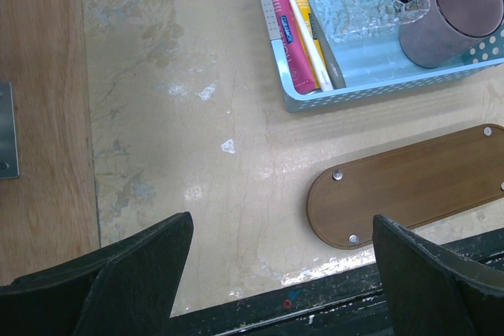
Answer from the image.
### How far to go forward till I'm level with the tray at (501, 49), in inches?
11 in

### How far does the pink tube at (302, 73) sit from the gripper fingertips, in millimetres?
242 mm

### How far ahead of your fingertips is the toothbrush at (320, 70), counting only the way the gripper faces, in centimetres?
25 cm

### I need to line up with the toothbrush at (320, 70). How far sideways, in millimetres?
36 mm to the right

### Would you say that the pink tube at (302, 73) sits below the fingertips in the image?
no

